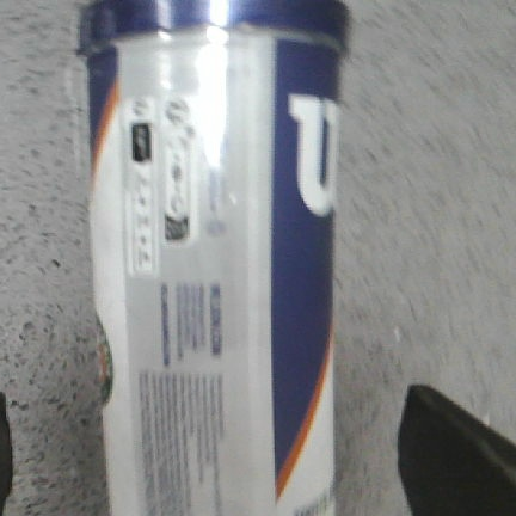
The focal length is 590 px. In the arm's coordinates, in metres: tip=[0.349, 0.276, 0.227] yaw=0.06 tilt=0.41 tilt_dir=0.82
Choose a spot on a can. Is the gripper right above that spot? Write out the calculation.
Can: at (214, 94)
Spot straight below the gripper: (221, 434)
Offset right in the picture ≈ -0.005 m
Offset up in the picture ≈ 0.061 m
Picture right, in the arm's axes = (cos(yaw), sin(yaw)) = (cos(0.06), sin(0.06)) = (0.998, 0.060)
Picture up, in the arm's axes = (-sin(yaw), cos(yaw)) = (-0.060, 0.998)
Move = offset right * picture right + offset up * picture up = -0.005 * (0.998, 0.060) + 0.061 * (-0.060, 0.998) = (-0.009, 0.061) m
New position = tip + move = (0.349, 0.276) + (-0.009, 0.061) = (0.340, 0.337) m
Length of the move = sqrt((-0.009)^2 + 0.061^2) = 0.062 m
Lined up (within 0.02 m)? 0.062 >= 0.02, so no
